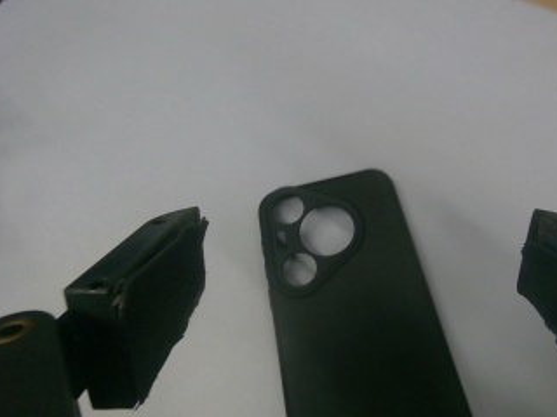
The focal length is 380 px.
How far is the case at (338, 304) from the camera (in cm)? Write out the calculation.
True size ≈ 7.5 cm
Edges: (273, 314), (428, 291)
Size in the image = √((428 − 273)² + (314 − 291)²) = 157 px
Distance from the camera = focal length × true size / size in the image = 380 × 7.5 / 157 = 18.2 cm
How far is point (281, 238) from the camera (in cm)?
20.0
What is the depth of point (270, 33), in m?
0.292
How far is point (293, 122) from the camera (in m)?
0.249
